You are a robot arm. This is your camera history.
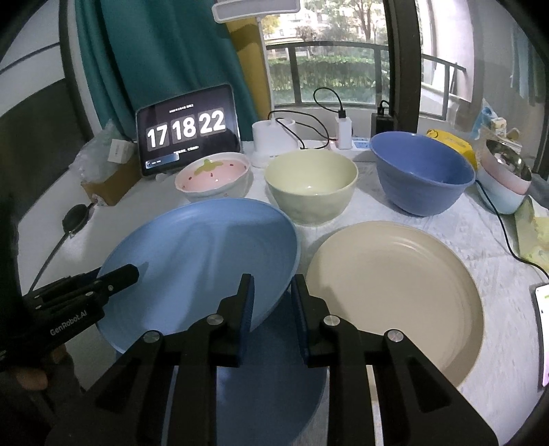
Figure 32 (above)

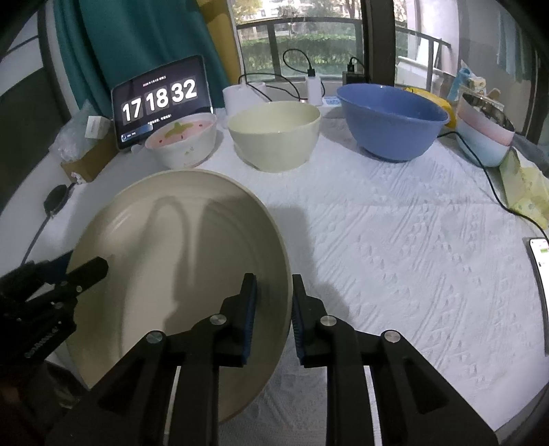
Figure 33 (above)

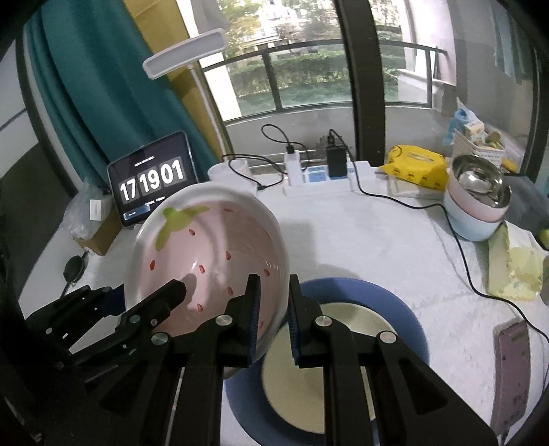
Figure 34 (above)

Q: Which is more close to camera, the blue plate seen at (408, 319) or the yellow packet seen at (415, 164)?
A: blue plate
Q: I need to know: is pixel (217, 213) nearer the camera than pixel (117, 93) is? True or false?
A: True
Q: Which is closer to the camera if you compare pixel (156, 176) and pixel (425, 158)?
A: pixel (425, 158)
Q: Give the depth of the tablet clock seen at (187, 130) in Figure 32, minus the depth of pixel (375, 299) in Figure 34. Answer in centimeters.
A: 24.9
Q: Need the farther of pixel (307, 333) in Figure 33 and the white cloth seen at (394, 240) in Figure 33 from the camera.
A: white cloth seen at (394, 240) in Figure 33
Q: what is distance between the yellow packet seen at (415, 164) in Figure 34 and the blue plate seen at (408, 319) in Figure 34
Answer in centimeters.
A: 30.2
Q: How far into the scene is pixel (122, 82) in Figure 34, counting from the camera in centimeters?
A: 33.5
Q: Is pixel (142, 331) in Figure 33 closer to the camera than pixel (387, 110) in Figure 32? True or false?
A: True
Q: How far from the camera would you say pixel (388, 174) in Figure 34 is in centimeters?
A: 39.3
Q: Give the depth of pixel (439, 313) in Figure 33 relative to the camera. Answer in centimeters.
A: 12.0
